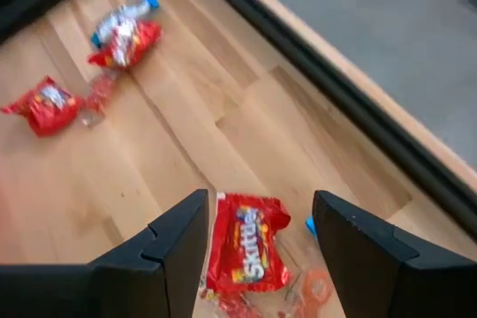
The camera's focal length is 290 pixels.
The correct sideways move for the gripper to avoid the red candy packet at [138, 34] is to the right.
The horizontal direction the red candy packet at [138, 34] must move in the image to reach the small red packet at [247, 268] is right.
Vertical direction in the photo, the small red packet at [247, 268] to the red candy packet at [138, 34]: up.
